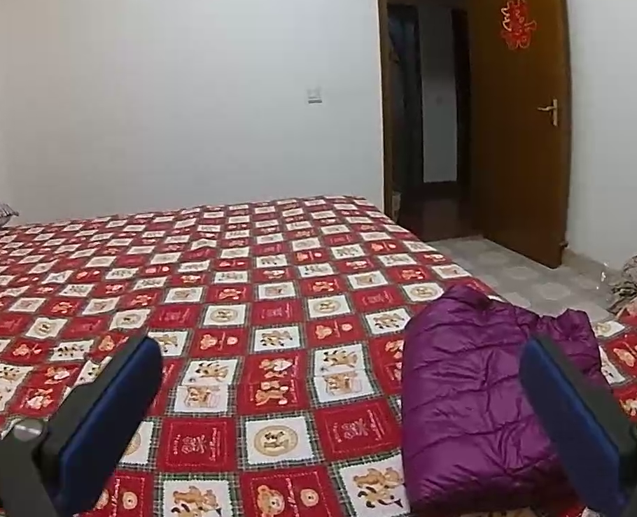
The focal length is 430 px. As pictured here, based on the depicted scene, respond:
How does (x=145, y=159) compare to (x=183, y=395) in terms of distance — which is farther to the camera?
(x=145, y=159)

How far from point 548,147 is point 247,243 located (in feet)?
6.425

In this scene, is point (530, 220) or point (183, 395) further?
point (530, 220)

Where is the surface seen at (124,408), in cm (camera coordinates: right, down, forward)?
(-4.9, 3.9, 9.7)

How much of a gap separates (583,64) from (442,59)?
67.72 inches

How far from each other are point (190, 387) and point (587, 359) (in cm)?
52.7

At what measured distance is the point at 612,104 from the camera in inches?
68.83

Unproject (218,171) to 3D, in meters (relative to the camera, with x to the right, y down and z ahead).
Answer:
(-0.596, -0.503, 2.467)

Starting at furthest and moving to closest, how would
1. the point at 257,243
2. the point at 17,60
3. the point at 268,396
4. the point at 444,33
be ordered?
the point at 444,33, the point at 17,60, the point at 257,243, the point at 268,396

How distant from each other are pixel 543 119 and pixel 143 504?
2.624 meters

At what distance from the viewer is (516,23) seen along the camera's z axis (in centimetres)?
220.9

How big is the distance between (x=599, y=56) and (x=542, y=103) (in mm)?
505

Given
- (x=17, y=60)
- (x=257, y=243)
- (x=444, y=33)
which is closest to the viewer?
(x=257, y=243)

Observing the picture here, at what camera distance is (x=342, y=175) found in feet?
8.711

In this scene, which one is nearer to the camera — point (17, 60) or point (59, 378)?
point (59, 378)

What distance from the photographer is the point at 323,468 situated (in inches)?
17.29

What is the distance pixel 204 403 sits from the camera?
553mm

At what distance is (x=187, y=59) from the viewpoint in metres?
2.229

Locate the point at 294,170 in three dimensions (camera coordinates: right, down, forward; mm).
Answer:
(-148, -531, 2575)

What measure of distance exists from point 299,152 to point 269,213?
111.4cm

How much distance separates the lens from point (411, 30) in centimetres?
326.7

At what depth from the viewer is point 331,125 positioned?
100.07 inches

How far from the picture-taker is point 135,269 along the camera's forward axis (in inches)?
41.47
